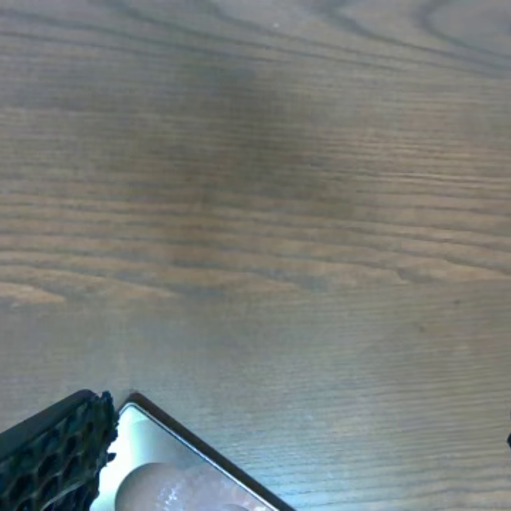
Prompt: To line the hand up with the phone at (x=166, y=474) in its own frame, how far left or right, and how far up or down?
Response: 9.6 cm to the left / 18.7 cm down.

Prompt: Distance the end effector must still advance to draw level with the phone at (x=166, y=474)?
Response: 13.4 cm.

